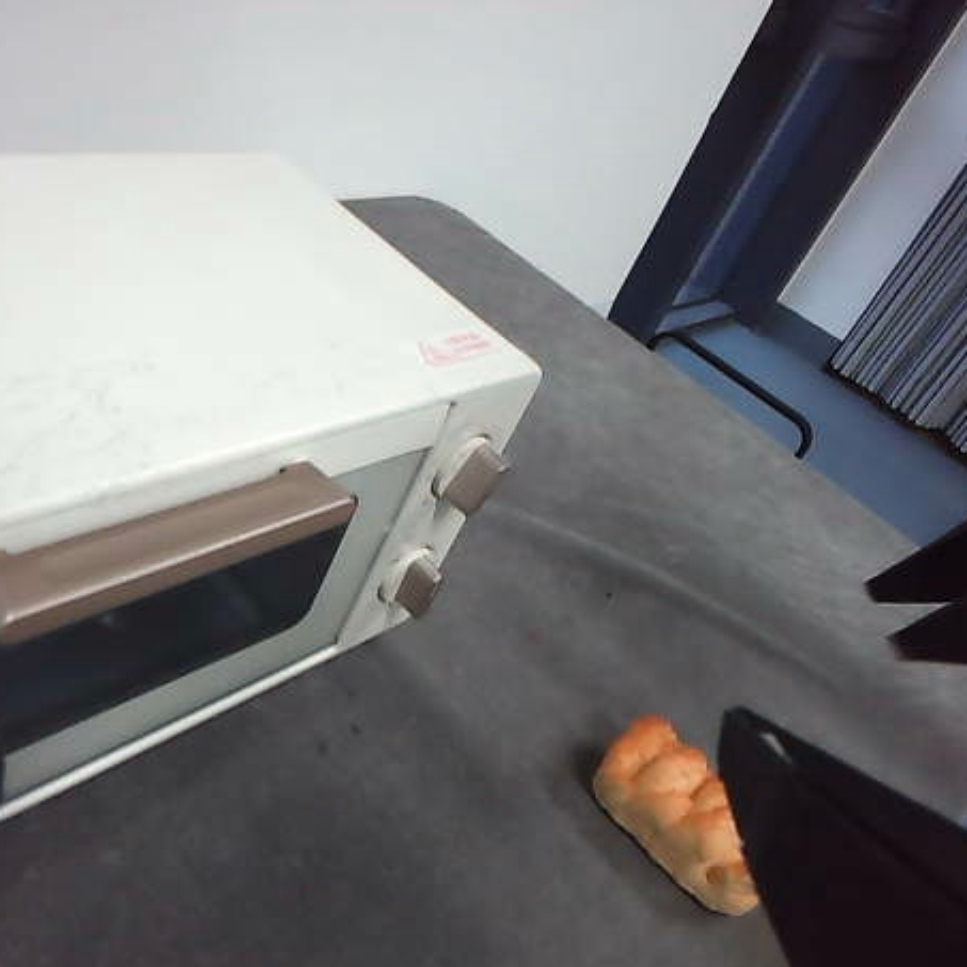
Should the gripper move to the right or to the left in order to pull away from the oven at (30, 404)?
right
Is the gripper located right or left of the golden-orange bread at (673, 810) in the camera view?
left
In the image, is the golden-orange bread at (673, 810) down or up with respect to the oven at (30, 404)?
down
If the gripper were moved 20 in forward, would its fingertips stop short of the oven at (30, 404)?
no
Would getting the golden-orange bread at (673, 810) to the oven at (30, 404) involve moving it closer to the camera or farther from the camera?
closer
